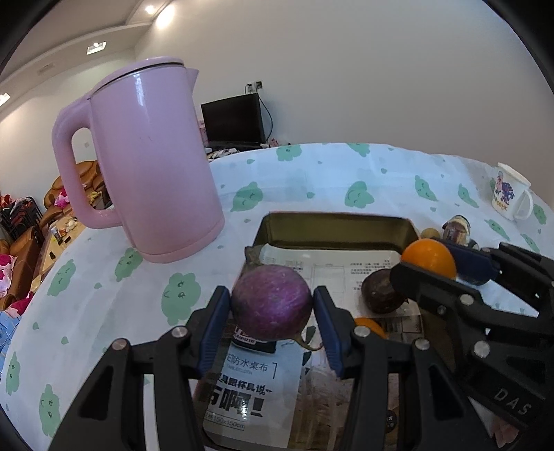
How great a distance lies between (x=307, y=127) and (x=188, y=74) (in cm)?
144.5

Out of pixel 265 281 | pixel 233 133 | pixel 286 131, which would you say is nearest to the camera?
pixel 265 281

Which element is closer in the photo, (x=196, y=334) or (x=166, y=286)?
(x=196, y=334)

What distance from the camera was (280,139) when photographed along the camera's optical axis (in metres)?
1.631

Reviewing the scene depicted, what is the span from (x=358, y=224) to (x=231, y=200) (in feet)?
0.667

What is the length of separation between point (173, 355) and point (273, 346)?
0.318ft

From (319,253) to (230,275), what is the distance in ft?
0.313

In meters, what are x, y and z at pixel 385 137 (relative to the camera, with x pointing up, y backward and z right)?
(0.640, -1.101, 0.728)

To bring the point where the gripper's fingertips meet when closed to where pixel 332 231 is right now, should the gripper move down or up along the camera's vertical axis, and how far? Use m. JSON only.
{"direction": "up", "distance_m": 0.041}

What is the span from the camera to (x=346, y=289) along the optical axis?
0.585ft

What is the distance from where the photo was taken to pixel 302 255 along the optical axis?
0.218 meters

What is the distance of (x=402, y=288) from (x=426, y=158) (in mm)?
382

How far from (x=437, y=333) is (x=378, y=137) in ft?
4.470

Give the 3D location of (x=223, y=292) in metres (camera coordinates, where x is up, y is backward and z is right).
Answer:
(-0.029, -0.107, -0.026)

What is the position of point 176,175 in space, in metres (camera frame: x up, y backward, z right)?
(0.065, -0.199, -0.100)

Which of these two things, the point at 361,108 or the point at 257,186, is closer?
the point at 257,186

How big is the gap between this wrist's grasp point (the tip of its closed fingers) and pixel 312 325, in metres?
0.052

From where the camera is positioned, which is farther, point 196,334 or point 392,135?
point 392,135

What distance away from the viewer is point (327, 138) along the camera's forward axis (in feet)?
4.514

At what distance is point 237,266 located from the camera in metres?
0.220

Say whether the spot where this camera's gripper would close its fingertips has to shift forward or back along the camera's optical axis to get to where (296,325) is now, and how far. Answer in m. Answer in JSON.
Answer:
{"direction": "back", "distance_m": 0.025}

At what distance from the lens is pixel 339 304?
167 millimetres

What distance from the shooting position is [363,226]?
19.7 centimetres

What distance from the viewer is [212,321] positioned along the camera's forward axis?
85mm

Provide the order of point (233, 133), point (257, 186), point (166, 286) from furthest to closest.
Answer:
point (233, 133)
point (257, 186)
point (166, 286)

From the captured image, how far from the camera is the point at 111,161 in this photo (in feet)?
0.534

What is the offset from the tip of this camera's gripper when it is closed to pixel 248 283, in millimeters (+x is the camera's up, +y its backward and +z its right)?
(10, 20, -12)
